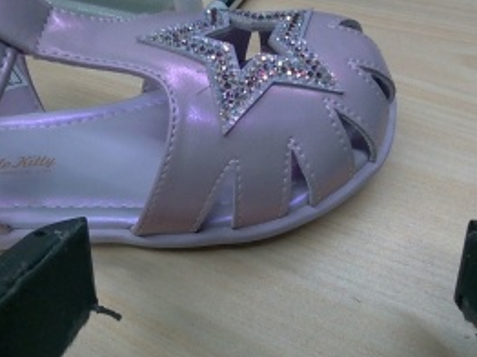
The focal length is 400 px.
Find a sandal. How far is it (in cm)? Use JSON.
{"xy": [213, 161], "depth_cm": 9.9}
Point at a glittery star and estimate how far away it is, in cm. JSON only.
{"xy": [290, 68], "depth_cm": 10.2}
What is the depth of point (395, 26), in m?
0.180
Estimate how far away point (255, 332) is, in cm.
10.9
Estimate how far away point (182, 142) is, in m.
0.097
